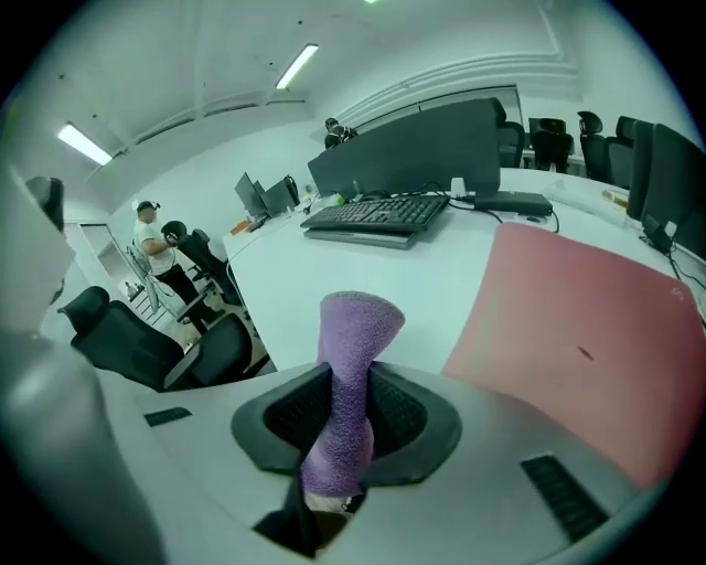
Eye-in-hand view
The purple cloth @ (348,364) or pixel (328,235): which one is farther away from the camera? -> pixel (328,235)
What's the z-distance of pixel (459,333) from the camera? Give it in cm. -> 14.0 cm
camera to pixel (275,152) distance pls
Give it in cm. -> 308.4 cm
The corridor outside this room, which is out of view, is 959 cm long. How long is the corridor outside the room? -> 959 cm
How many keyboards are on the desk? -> One
Depth reading at pixel (204,200)? Give it in cm. -> 247.5 cm
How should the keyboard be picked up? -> Hold it level by both ends, minding any cable.
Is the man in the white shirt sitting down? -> No, he's standing.
